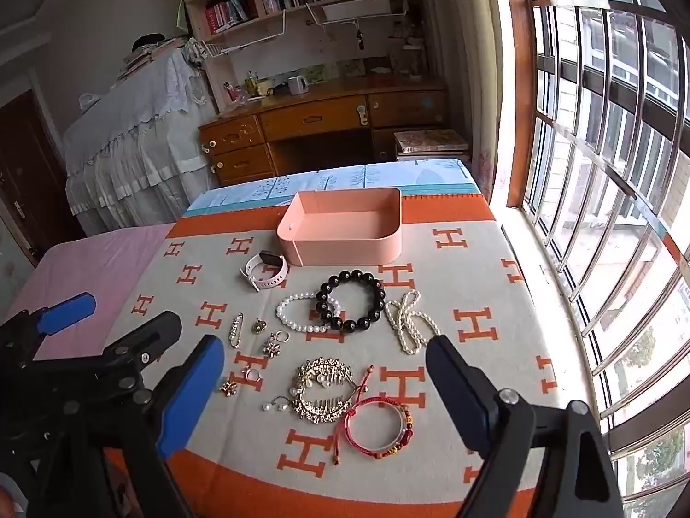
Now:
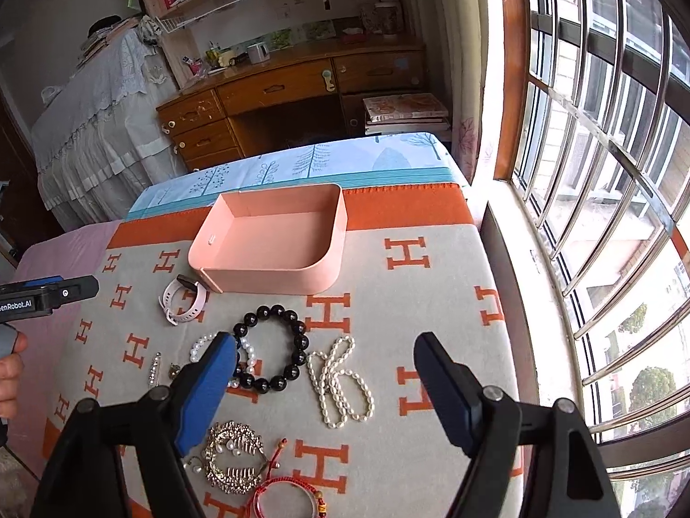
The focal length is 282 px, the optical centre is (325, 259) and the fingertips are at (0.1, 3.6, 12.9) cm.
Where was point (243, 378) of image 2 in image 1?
[334, 321]
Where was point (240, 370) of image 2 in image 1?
[330, 315]
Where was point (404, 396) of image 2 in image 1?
[461, 328]
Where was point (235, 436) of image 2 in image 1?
[325, 370]
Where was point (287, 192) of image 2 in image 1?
[356, 192]
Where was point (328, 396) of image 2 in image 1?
[405, 331]
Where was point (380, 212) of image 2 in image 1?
[427, 211]
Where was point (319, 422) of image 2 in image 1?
[399, 351]
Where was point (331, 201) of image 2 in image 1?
[393, 199]
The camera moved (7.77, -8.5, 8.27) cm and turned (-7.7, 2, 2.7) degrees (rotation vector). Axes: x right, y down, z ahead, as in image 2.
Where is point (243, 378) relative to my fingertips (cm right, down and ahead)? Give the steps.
Same point in image 1: (334, 321)
Lens distortion: too large to triangulate
Depth by eye ≈ 23.8 cm
Right of the camera ≈ -7.6 cm
Down from the camera ≈ 11.0 cm
Offset = (right, down, depth) - fingertips = (-7.6, 11.0, 23.8) - (0.1, 3.6, 12.9) = (-7.7, 7.4, 10.9) cm
Between the fingers? no
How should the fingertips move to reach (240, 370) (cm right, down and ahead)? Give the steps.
Same point in image 1: (330, 315)
Lens distortion: too large to triangulate
Depth by eye ≈ 24.6 cm
Right of the camera ≈ -8.1 cm
Down from the camera ≈ 10.6 cm
Offset = (right, down, depth) - fingertips = (-8.1, 10.6, 24.6) - (0.1, 3.6, 12.9) = (-8.2, 7.0, 11.7) cm
Between the fingers? no
